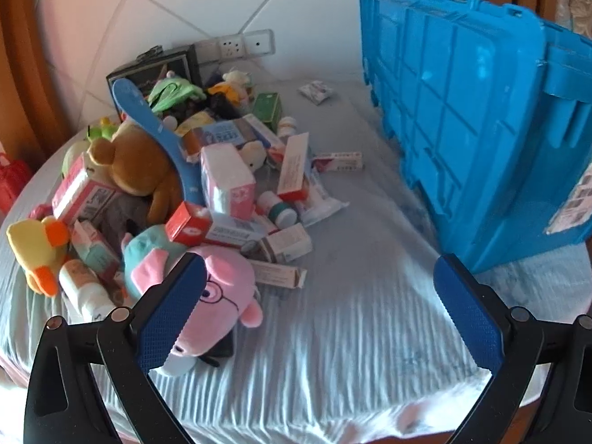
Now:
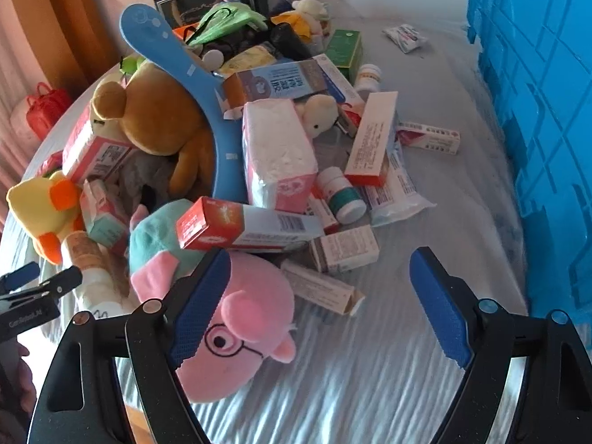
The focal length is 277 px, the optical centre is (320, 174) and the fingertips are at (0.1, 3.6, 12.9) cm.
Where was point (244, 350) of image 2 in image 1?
[224, 300]
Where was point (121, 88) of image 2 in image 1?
[109, 142]
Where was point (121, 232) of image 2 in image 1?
[110, 259]
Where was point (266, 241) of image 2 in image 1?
[227, 236]
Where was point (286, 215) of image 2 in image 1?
[239, 220]
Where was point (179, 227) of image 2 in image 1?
[168, 226]
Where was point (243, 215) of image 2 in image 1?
[211, 214]
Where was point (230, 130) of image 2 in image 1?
[190, 171]
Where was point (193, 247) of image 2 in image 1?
[179, 240]
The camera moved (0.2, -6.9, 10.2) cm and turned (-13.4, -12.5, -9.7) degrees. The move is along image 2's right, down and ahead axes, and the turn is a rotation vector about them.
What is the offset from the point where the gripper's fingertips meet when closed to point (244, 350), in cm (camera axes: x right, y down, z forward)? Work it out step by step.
Same point in image 1: (224, 300)
Lens distortion: too large to triangulate
Depth ~ 14.6 cm
Right of the camera ~ -4.8 cm
Down from the camera ~ 11.3 cm
From the fingertips = (right, down, depth) - fingertips = (-4.8, 11.3, 14.6) - (0.1, 3.6, 12.9) = (-4.9, 7.7, 1.7) cm
Would the fingertips close on that exact spot? no
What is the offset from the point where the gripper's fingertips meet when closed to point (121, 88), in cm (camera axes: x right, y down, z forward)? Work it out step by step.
Same point in image 1: (109, 142)
Lens distortion: too large to triangulate
Depth ~ 21.0 cm
Right of the camera ~ -19.5 cm
Down from the camera ~ -8.4 cm
From the fingertips = (right, down, depth) - fingertips = (-19.5, -8.4, 21.0) - (0.1, 3.6, 12.9) = (-19.6, -12.0, 8.1) cm
Would the fingertips close on that exact spot? no
